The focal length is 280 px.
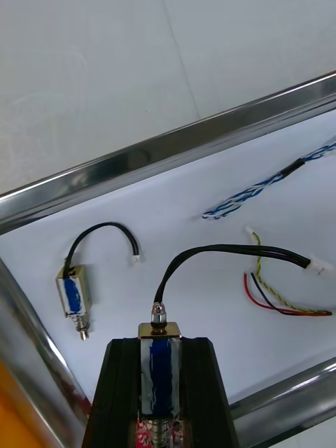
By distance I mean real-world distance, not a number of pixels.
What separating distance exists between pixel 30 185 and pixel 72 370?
14.4 centimetres

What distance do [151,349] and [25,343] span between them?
12.3cm

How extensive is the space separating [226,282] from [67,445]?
163 millimetres

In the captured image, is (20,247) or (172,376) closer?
(172,376)

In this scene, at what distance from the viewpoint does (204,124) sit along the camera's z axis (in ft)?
0.464

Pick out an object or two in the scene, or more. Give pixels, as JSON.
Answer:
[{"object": "black cable", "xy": [210, 250]}]

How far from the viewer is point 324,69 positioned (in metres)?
0.177

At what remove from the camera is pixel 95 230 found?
0.175 m

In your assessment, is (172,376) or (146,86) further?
(146,86)

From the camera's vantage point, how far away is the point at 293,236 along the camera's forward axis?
204mm

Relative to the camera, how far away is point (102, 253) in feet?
0.592

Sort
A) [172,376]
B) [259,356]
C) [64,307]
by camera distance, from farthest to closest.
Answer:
[259,356], [64,307], [172,376]

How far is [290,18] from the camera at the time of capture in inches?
6.51

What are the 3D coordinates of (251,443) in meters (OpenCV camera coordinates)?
(0.072, 0.181, 0.217)

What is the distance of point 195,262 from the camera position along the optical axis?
0.639ft

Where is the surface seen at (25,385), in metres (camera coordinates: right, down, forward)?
(-0.087, 0.108, 0.175)

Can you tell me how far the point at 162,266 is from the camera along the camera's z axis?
19.1 centimetres

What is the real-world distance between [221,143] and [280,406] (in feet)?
0.737
